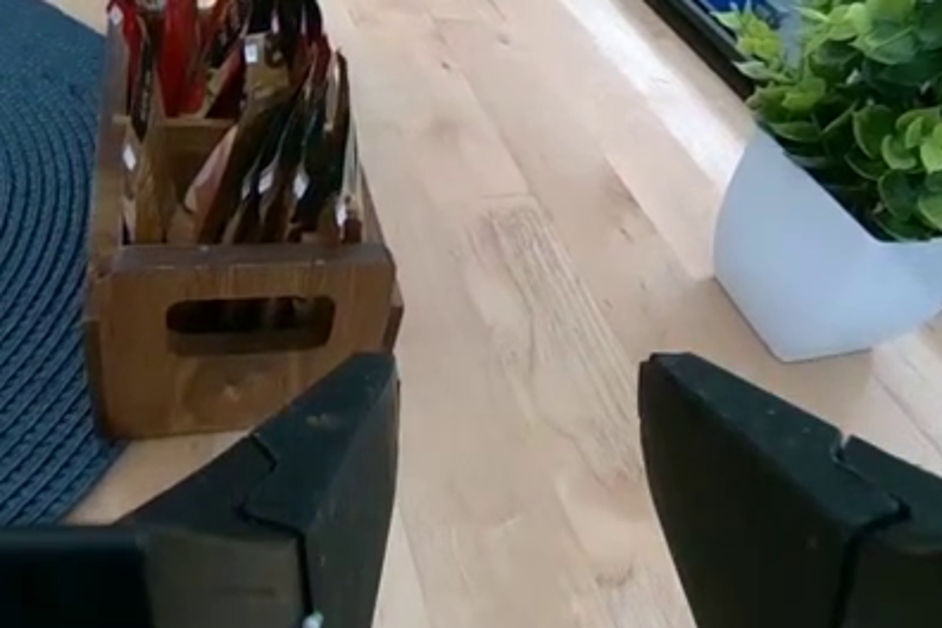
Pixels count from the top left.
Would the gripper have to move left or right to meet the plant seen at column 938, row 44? right
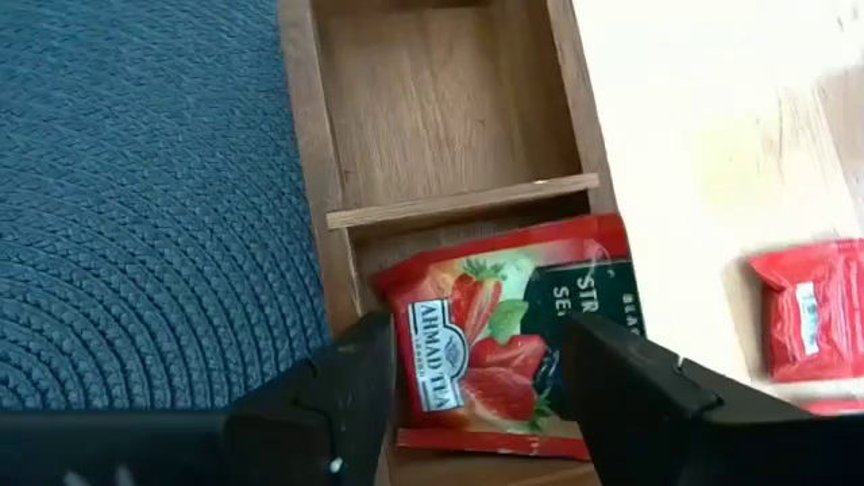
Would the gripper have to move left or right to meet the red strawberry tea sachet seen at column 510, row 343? right
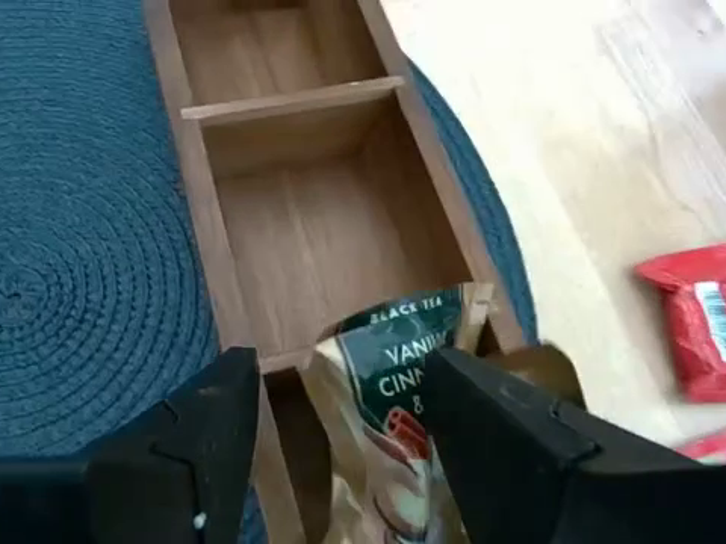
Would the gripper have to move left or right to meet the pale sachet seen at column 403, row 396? right
